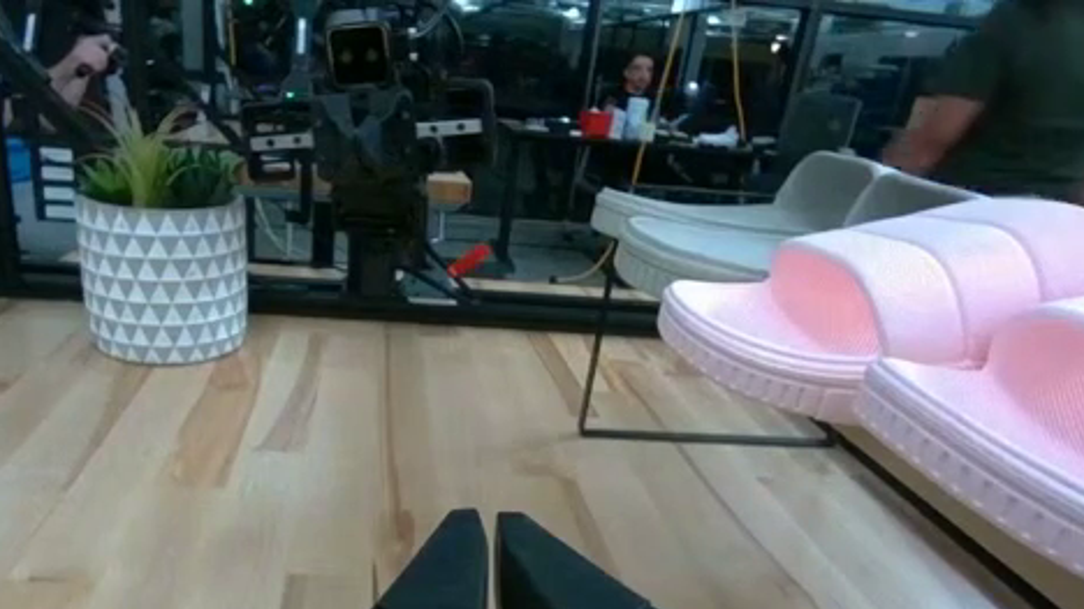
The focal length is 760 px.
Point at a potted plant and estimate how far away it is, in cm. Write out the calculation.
Position in the image: (163, 235)
Edge pixels: (155, 131), (170, 362)
Span in pixels = √((170 − 155)² + (362 − 131)²) = 231 px
Actual span ≈ 17.9 cm
Distance = focal length × actual span ÷ span in pixels = 760 × 17.9 ÷ 231 = 58.9 cm
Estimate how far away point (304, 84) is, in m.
0.602
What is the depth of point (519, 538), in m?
0.095
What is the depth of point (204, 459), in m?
0.476
